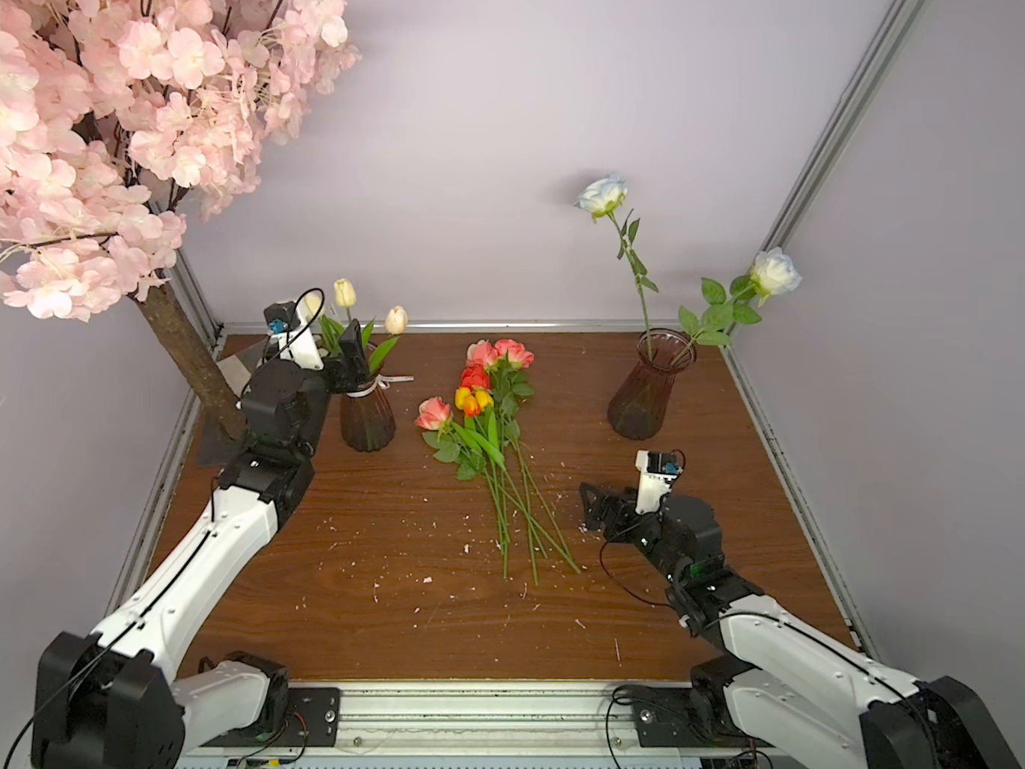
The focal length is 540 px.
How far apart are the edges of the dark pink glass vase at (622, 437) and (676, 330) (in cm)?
22.6
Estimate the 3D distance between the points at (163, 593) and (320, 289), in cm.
31.4
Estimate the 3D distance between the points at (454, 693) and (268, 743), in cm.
25.9
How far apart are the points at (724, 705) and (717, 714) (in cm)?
3.1
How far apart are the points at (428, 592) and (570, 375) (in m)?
0.546
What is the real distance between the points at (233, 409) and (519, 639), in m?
0.627
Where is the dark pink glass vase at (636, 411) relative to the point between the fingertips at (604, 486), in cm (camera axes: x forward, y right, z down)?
13.5, 10.1, -11.3
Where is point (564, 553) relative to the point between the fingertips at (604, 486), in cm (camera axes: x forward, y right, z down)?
1.2, -6.2, 11.1
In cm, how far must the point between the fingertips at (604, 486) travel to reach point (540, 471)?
14.9
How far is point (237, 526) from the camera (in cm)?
52.1
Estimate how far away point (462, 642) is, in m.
0.817
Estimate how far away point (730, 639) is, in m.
0.598
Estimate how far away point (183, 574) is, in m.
0.471
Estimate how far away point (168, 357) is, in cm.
86.9
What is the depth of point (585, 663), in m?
0.797
